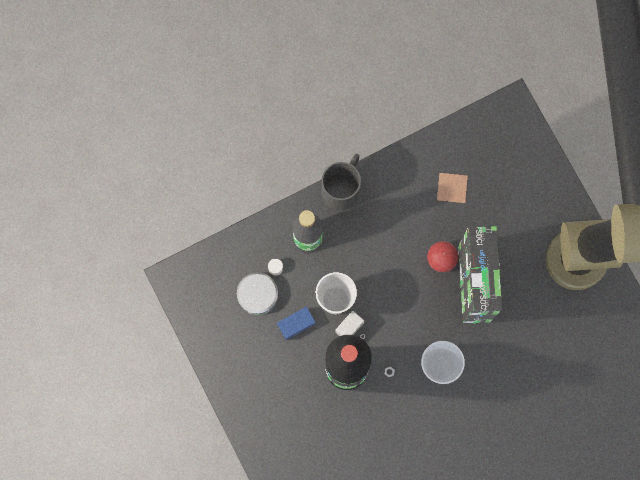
- Give me the range from the camera to the can seen at x=257, y=293. Report lengths in metres.
- around 2.92 m
- Which is the closer of the two, pixel x=597, y=108 or the tile seen at x=452, y=188?
- the tile seen at x=452, y=188
- Depth of the mug seen at x=341, y=184 from the viewer (metres)?
- around 2.99 m
- Let me know the depth of the cup seen at x=442, y=362. Report lengths in metres.
- around 2.92 m
- Between pixel x=559, y=245 and pixel x=597, y=201, which is further from where the shot was taken?
- pixel x=597, y=201
- how far away is pixel x=465, y=248 from the camera in this shot
Report lengths in metres.
- around 2.83 m
- Work out how far pixel x=435, y=358 is from the camera's viewpoint. Report lengths in metres.
- around 2.92 m
